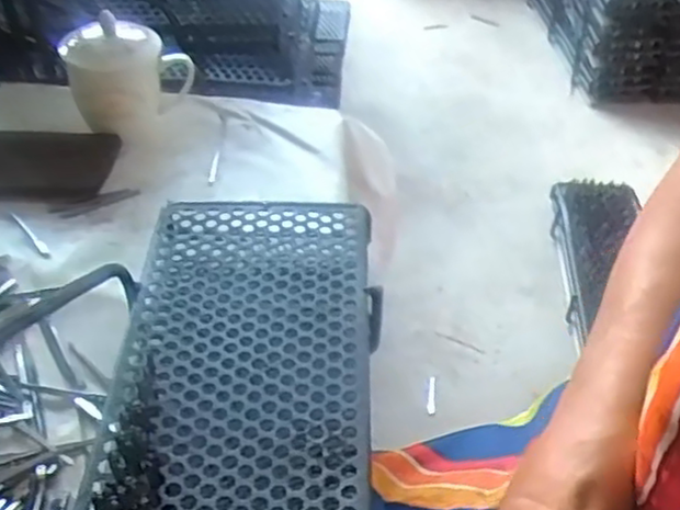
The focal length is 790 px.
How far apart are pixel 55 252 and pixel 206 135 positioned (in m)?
0.208

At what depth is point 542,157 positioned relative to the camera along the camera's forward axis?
1.764 m

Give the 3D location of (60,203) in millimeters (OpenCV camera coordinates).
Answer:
(-238, -44, 675)

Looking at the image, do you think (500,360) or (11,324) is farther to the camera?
(500,360)

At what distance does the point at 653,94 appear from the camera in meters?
1.865

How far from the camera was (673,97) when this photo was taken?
1868 mm

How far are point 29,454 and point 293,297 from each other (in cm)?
19.0

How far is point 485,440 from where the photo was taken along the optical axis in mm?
531

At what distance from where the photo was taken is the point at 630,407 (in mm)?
289

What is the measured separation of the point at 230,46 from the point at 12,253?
37.2cm

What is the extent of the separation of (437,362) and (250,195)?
2.139 ft

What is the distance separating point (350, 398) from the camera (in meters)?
0.443

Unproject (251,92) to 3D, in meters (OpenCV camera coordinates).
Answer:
(-0.102, -0.188, 0.916)

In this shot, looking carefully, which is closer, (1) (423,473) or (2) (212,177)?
(1) (423,473)

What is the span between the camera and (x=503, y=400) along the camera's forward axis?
1217 millimetres

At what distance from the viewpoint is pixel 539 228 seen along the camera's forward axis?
1.545 metres

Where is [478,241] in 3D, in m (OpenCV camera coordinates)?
(0.267, -0.025, 1.516)

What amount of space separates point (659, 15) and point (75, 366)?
5.406ft

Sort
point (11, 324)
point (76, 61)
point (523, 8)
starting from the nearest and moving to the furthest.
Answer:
1. point (11, 324)
2. point (76, 61)
3. point (523, 8)

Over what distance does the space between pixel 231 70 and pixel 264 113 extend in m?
0.140

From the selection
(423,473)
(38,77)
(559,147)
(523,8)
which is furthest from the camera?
(523,8)

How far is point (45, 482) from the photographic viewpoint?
47.4 cm

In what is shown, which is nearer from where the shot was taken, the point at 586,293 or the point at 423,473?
the point at 423,473
